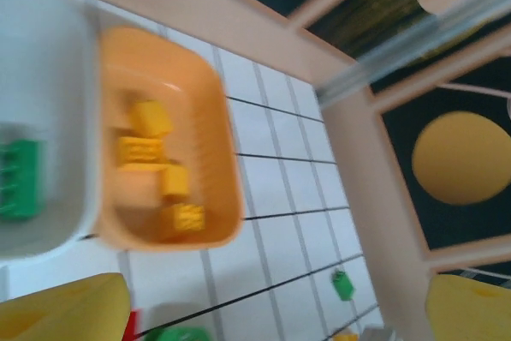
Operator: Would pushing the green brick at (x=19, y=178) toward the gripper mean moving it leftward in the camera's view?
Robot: No.
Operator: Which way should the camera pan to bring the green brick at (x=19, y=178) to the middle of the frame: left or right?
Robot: Left.
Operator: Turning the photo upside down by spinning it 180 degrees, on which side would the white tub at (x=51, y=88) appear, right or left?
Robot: Right.
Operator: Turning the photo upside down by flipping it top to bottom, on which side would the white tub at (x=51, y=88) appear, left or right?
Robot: Left.
